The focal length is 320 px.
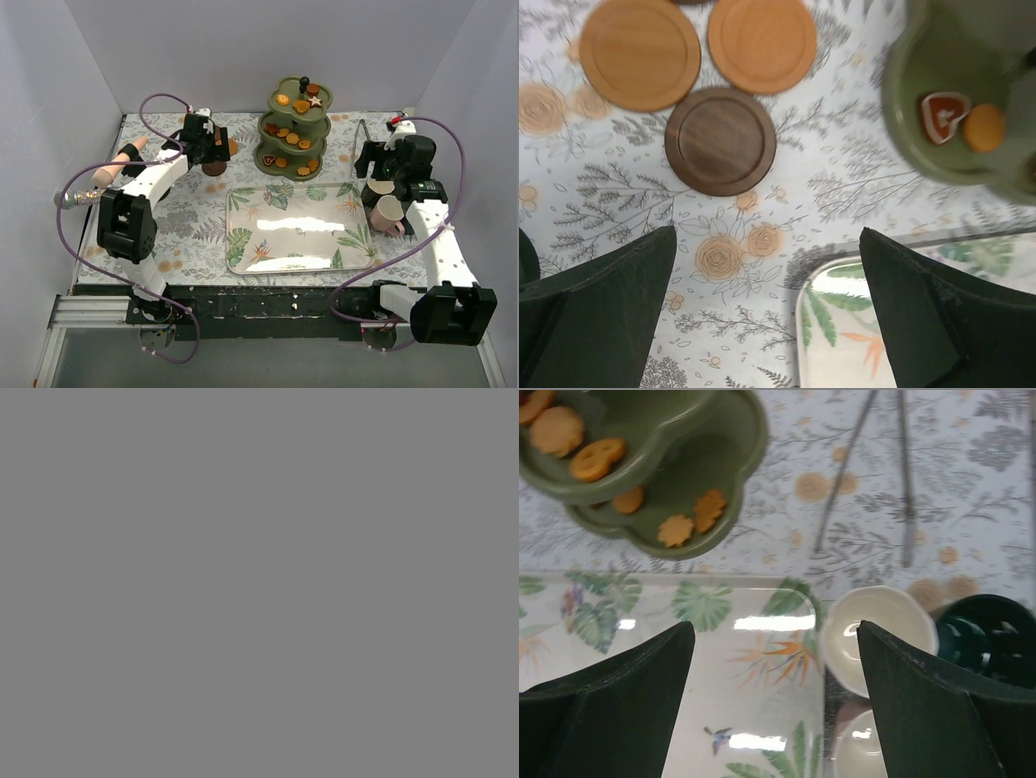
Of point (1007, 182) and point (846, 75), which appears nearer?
point (846, 75)

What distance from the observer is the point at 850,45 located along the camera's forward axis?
0.899ft

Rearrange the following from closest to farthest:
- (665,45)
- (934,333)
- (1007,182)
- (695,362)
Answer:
(934,333)
(665,45)
(695,362)
(1007,182)

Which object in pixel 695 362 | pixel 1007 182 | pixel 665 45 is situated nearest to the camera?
pixel 665 45

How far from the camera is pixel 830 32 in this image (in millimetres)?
271

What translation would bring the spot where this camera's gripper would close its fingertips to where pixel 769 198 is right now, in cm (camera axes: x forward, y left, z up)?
(12.5, 0.0, 1.6)

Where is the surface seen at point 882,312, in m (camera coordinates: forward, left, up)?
(0.120, -0.043, -0.044)

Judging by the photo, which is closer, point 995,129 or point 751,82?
point 751,82

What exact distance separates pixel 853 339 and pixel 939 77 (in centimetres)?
25.2

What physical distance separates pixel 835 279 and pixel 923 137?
0.150m

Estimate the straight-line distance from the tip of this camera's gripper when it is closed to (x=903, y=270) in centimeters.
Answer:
6.5

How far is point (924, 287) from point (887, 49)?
0.835 feet

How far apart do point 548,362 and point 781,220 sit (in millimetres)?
219

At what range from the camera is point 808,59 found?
26.4 cm

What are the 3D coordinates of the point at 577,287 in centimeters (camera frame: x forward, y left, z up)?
(7.7, 4.8, -2.2)

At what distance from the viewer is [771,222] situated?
0.906 feet

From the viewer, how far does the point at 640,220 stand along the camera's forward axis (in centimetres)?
25.9

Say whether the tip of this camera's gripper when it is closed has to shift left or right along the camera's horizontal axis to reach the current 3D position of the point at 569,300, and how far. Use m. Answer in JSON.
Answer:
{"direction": "left", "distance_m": 0.045}

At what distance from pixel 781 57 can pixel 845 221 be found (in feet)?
0.497

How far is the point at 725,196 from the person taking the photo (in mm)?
264

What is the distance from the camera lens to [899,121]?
0.887 ft

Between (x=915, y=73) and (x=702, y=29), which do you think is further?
(x=915, y=73)

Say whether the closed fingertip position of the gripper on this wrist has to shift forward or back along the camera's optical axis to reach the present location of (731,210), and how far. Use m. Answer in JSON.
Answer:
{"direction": "forward", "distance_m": 0.121}

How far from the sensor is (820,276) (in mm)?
284

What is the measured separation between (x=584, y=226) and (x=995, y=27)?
40.0 cm

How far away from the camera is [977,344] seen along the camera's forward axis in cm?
6.6

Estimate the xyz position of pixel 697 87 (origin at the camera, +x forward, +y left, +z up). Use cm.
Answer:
(25.7, 6.0, 8.9)
